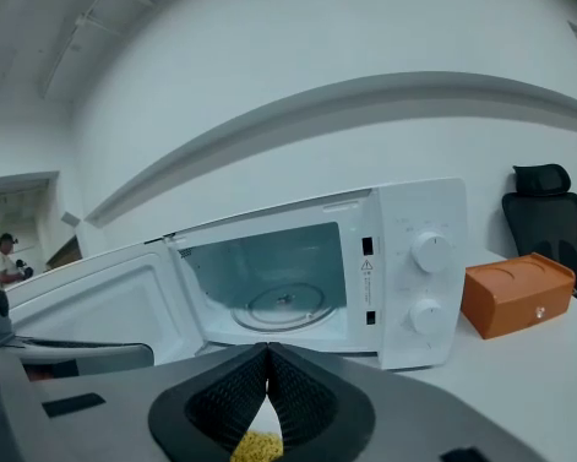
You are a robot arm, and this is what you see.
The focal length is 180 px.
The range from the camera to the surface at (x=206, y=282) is 39 cm.
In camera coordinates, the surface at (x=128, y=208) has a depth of 129 cm.
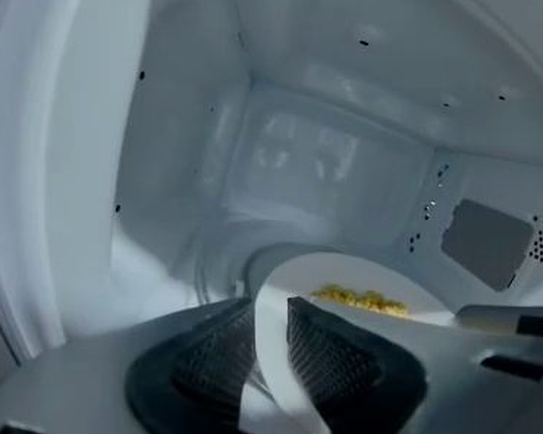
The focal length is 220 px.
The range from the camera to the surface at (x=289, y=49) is 15 cm.
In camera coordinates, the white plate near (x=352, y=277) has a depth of 15 cm.
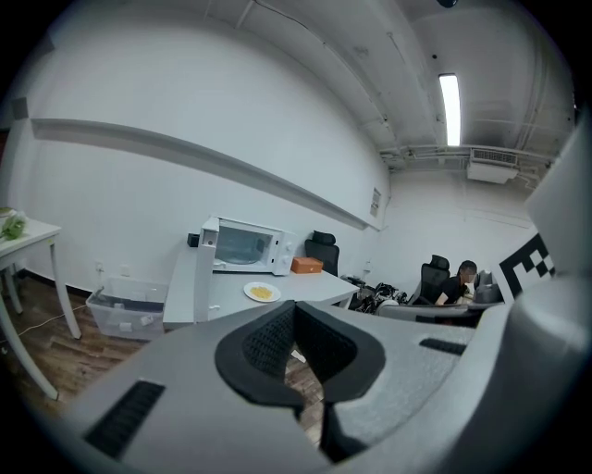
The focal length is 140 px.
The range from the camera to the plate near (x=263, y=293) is 53 cm.
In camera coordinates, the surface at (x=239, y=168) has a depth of 118 cm.
